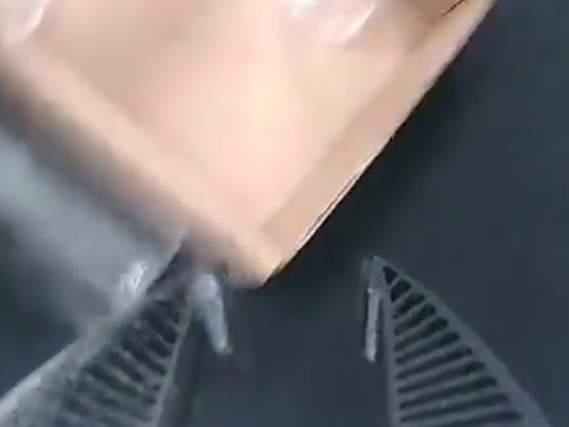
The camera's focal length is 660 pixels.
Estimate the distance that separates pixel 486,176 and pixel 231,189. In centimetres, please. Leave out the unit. 10.8
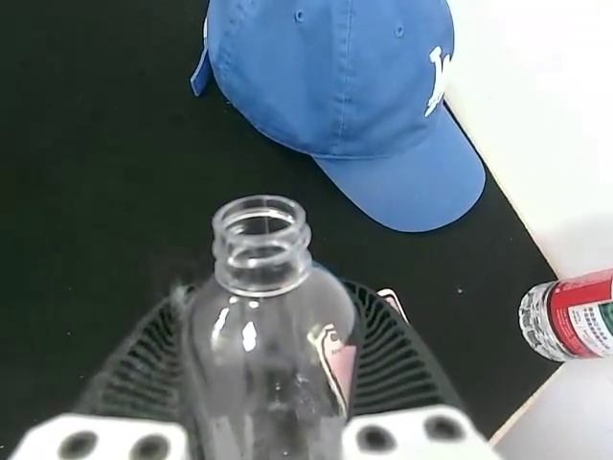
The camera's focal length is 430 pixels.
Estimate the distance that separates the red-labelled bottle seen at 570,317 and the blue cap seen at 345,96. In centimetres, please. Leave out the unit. 21.8
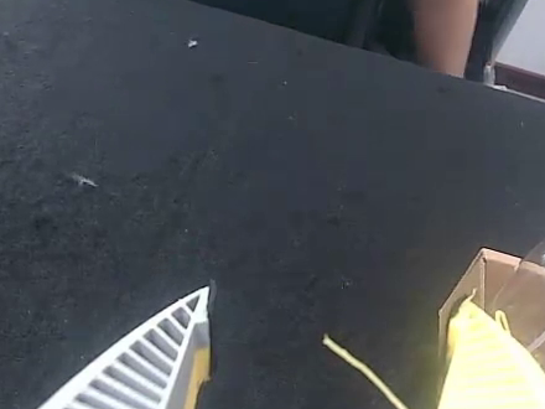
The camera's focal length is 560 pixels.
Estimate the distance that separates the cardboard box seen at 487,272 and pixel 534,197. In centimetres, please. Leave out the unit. 13.7
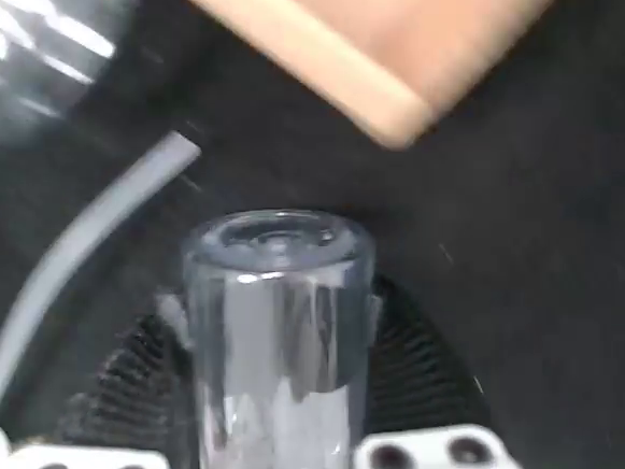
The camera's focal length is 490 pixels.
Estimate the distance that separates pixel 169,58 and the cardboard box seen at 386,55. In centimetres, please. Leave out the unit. 5.0
